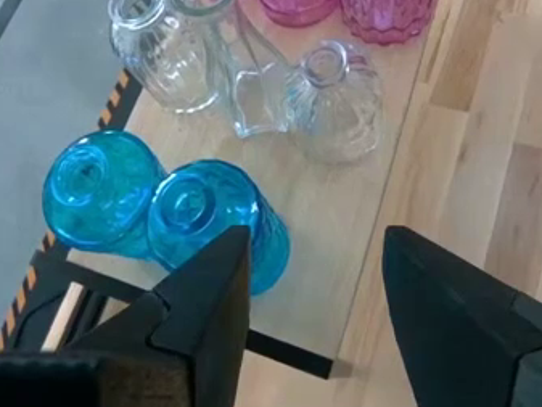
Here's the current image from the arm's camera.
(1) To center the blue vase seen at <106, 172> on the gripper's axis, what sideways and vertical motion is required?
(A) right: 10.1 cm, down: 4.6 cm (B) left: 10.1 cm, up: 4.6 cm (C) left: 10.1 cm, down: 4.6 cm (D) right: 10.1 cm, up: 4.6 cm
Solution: (C) left: 10.1 cm, down: 4.6 cm
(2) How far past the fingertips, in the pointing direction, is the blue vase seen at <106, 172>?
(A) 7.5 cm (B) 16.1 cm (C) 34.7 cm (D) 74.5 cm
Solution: (B) 16.1 cm
